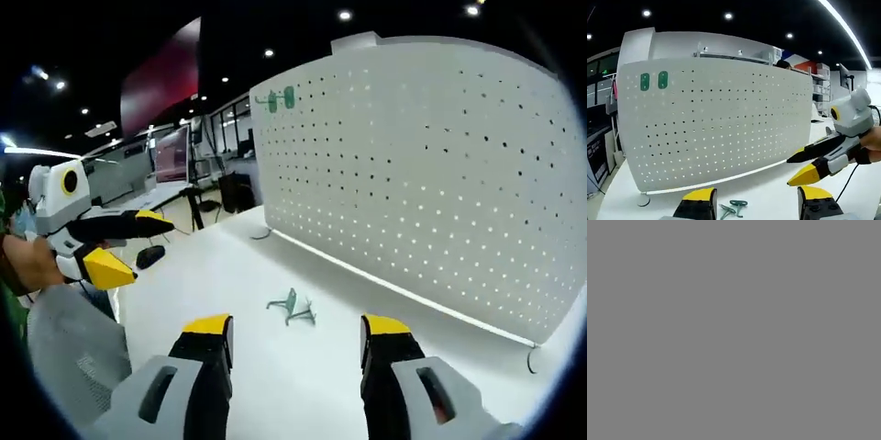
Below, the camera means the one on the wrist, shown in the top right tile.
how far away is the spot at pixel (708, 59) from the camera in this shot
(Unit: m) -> 0.337 meters
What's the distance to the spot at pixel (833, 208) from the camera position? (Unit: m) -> 0.045 meters
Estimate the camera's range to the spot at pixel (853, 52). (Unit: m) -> 2.797 meters
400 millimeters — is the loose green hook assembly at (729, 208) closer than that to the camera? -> Yes
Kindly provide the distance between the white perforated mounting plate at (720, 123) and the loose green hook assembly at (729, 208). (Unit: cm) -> 22.5 centimeters
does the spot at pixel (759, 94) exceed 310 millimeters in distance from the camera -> Yes
